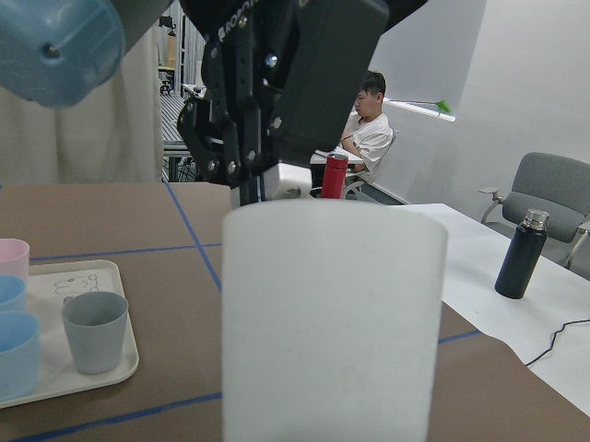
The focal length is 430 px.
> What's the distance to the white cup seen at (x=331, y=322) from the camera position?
129 mm.
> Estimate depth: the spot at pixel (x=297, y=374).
Close to 131 mm.
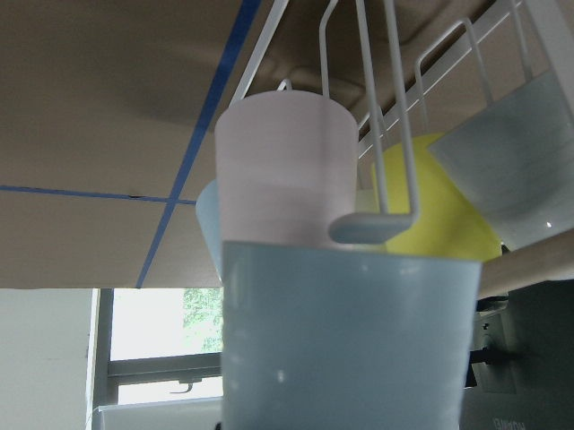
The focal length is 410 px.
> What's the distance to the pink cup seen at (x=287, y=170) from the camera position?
175 mm.
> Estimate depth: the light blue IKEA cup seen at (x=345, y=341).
Close to 77 mm.
